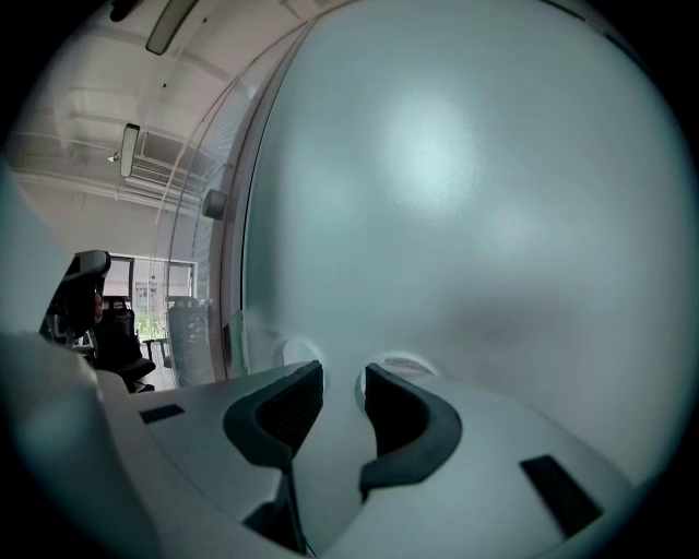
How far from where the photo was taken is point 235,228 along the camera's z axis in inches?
5.62

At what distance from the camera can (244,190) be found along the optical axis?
14.4 cm

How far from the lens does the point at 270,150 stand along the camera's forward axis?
16.1 cm
